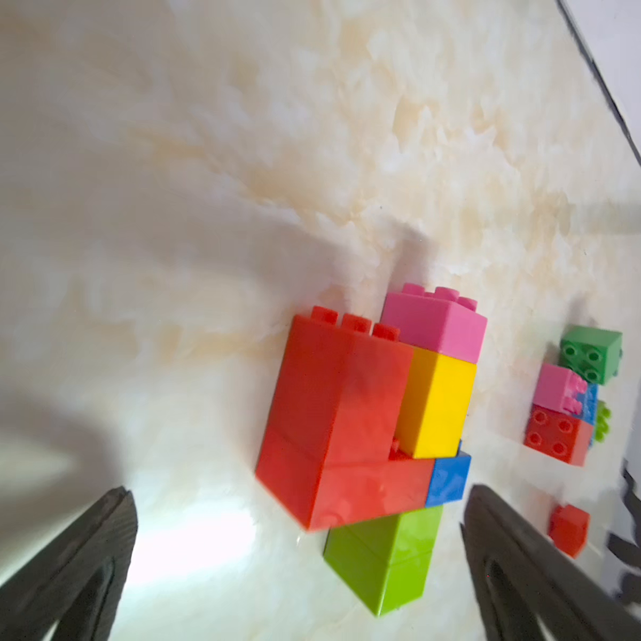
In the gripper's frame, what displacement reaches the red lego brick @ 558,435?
Shift 8.0 in right, 4.7 in down and 5.6 in forward.
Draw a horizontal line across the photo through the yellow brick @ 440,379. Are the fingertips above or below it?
The fingertips appear below the yellow brick @ 440,379 in the photo.
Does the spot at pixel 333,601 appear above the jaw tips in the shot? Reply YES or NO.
NO.
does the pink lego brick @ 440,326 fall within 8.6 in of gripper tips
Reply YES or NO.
YES
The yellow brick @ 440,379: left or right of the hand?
Looks like right.
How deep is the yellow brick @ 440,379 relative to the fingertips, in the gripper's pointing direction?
Roughly 2.2 in.
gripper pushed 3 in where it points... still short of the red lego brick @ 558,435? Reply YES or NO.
YES
